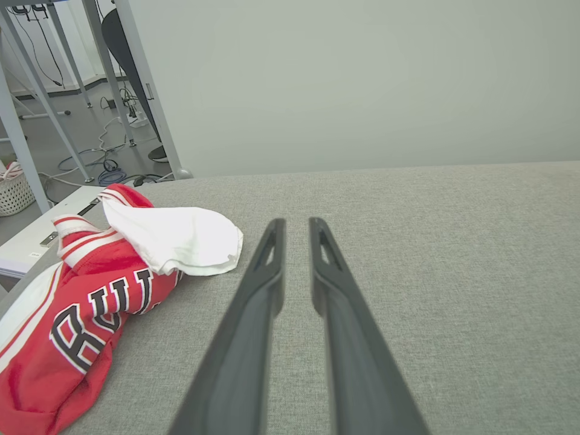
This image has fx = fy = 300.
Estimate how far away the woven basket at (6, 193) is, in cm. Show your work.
Real span ≈ 13.9 cm
Edges: (2, 179), (14, 214)
Span in pixels = √((14 − 2)² + (214 − 179)²) = 37 px
Depth = focal length × real span / span in pixels = 300 × 13.9 / 37 = 112.7 cm
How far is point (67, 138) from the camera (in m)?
1.175
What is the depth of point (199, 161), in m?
0.736
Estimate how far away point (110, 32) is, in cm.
103.2
